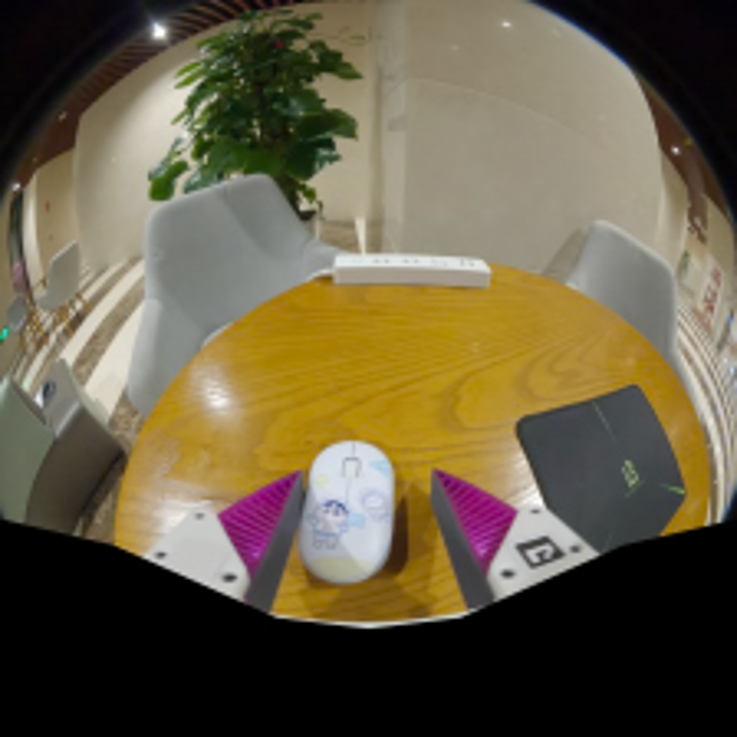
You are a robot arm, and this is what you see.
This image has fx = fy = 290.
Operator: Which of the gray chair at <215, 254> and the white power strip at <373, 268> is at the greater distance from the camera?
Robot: The gray chair
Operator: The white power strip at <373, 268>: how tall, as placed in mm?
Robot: About 30 millimetres
